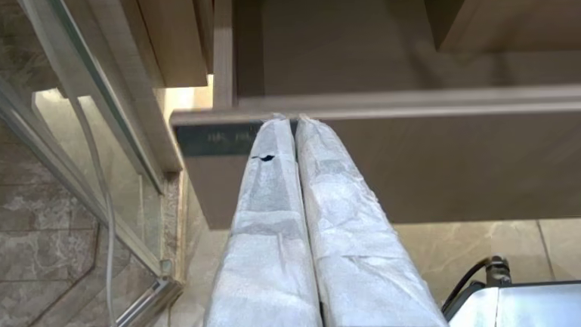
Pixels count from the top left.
How much more distant than pixel (x=87, y=11) is pixel (x=186, y=24)?
A) 24.4 cm
B) 52.7 cm
C) 5.2 cm
D) 11.3 cm
Answer:
D
How much more distant than pixel (x=4, y=105) is pixel (x=372, y=78)?
A) 32.0 cm
B) 48.0 cm
Answer:
A
From where this photo was taken, how far away is pixel (x=251, y=57)?
A) 85.1 cm
B) 57.2 cm
Answer:
B
Tell me how far into the scene pixel (x=578, y=47) sits, measured from the camera.
A) 15.5 cm
B) 59.8 cm
C) 117.4 cm
D) 30.5 cm
Answer:
B
If I'm looking through this camera, how far away is pixel (x=369, y=38)?
A) 90.3 cm
B) 59.4 cm
Answer:
B
how far is pixel (x=4, y=105) from pixel (x=186, y=24) in real life
A) 40.7 cm
B) 13.8 cm
C) 19.8 cm
D) 28.4 cm
Answer:
D
